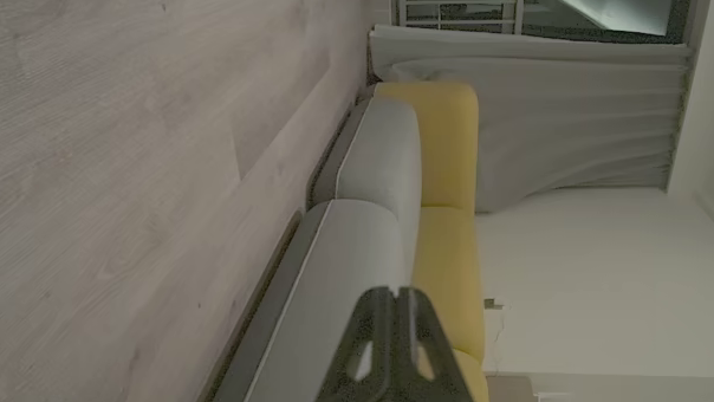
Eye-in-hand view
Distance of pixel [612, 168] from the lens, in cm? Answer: ~376.9 cm
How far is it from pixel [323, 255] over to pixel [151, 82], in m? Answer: ~0.723 m
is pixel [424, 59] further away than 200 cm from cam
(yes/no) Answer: Yes
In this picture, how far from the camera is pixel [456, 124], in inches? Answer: ~117.5 in
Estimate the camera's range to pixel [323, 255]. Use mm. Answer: ~1597 mm
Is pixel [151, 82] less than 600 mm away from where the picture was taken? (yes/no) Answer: No
